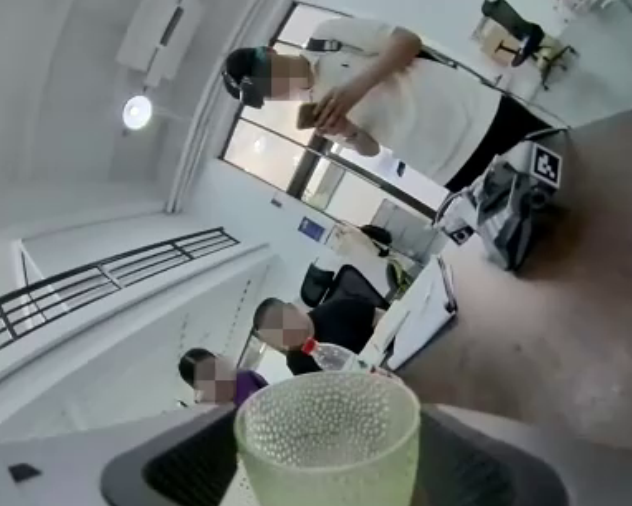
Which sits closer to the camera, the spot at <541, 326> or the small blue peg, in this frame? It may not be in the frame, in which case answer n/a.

n/a

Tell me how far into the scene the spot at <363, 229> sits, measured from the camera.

The range from the camera to the spot at <363, 229> is 3.62 m.

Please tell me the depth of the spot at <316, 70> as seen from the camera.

Looking through the camera, the spot at <316, 70> is about 0.72 m away.

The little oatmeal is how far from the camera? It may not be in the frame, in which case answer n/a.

n/a

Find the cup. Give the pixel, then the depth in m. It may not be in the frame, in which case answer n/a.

<328, 493>, 0.07 m

